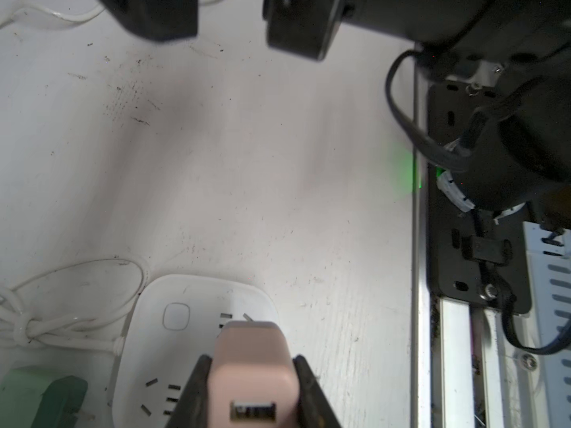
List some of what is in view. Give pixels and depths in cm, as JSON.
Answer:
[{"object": "white socket", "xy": [177, 295], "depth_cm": 17.0}, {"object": "pink plug", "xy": [249, 394], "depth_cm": 7.5}]

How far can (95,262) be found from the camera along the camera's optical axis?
196 millimetres

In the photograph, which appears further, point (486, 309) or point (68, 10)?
point (68, 10)

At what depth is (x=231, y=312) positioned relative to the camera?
172 mm

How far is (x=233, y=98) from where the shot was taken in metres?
0.26

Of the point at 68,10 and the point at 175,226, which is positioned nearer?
the point at 175,226

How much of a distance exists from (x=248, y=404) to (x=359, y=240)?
0.577 ft

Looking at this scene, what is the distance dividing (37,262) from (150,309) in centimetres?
11.4

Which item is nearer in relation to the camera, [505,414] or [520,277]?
[505,414]

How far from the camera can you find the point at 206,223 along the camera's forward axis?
218mm

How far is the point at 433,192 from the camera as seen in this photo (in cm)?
24.8

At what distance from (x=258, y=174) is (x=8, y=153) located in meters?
0.23

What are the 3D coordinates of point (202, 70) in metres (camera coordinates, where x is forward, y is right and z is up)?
(0.268, -0.087, 0.138)

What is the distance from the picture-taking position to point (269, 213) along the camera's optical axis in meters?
0.23

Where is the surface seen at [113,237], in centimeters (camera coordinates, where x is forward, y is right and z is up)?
(20.4, -14.2, -1.8)

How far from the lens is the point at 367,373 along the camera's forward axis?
203 mm

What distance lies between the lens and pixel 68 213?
0.20 meters

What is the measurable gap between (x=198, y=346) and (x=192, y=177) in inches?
5.15
